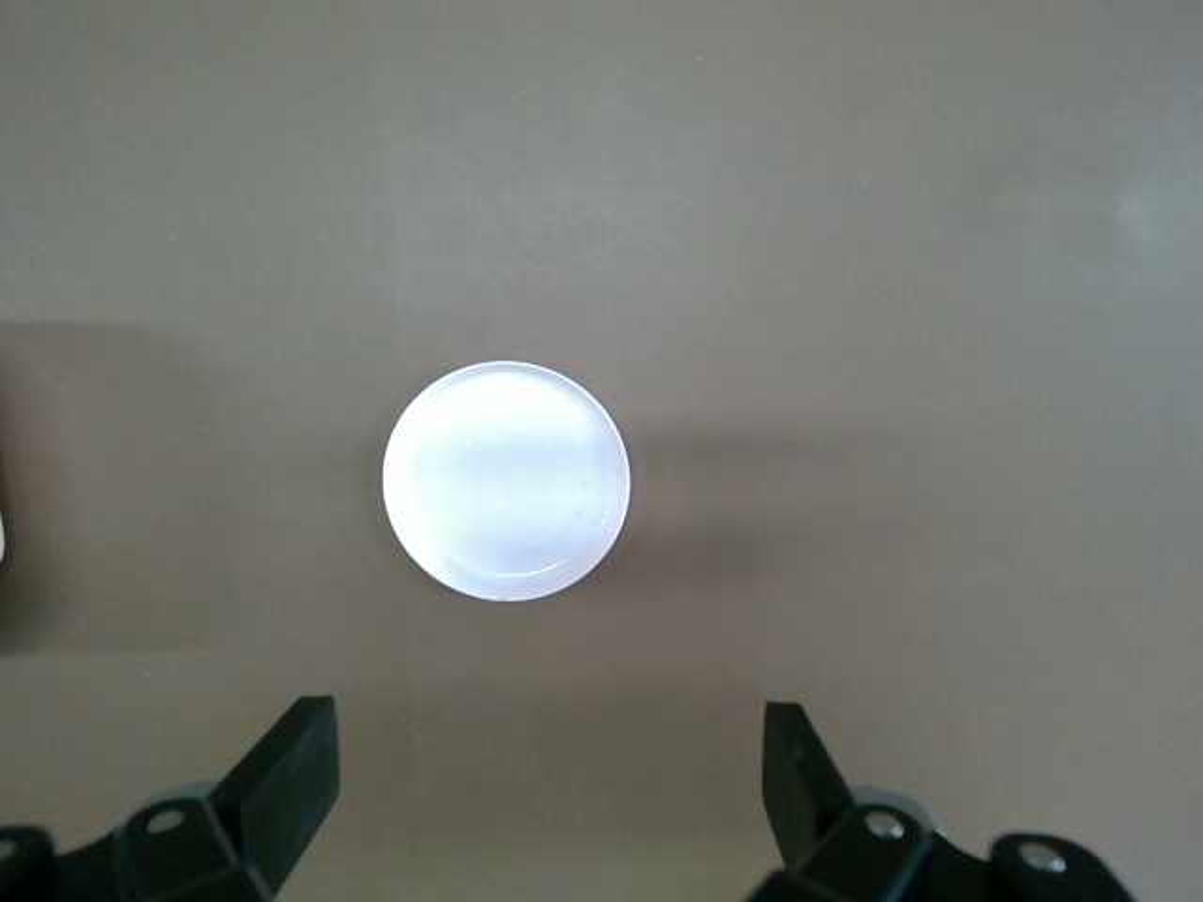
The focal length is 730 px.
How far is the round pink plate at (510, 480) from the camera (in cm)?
55.0
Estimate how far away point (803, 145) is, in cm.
52.6
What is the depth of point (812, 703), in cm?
60.7
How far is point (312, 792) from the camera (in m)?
0.138
